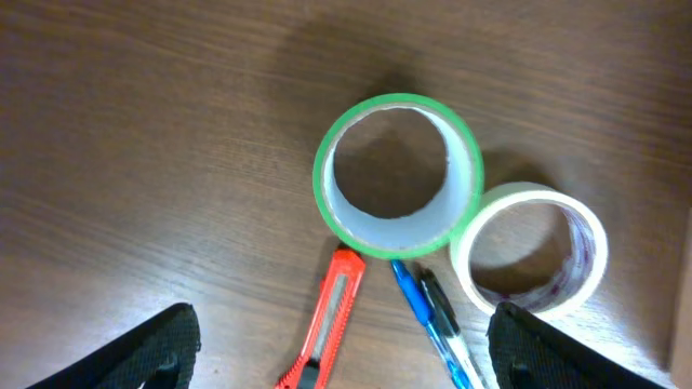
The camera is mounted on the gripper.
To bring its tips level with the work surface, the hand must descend 0.150 metres.
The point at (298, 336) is 0.000 metres above the work surface.
